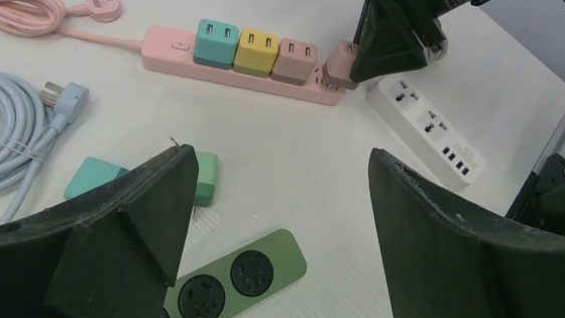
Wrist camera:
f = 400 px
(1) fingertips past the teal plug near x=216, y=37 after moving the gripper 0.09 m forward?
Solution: no
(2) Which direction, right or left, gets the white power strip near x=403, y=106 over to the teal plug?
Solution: left
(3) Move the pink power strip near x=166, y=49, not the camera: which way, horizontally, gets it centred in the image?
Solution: right
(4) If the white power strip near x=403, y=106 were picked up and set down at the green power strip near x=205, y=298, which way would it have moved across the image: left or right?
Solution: left
